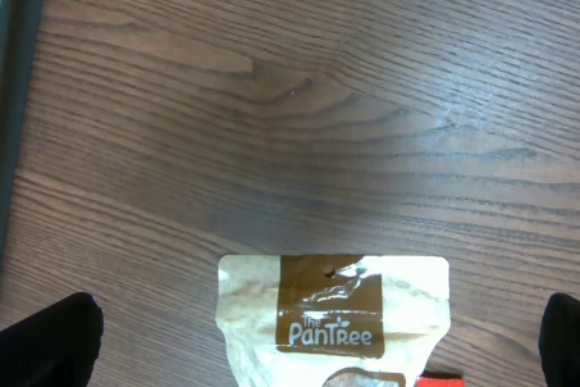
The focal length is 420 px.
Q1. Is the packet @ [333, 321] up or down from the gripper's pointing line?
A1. Down

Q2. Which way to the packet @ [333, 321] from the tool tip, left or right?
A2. Right

